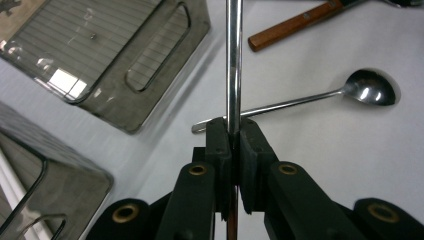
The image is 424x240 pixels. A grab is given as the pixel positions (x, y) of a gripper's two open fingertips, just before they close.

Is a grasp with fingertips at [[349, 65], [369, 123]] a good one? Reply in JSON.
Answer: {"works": true}

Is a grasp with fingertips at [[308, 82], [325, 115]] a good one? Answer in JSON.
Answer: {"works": true}

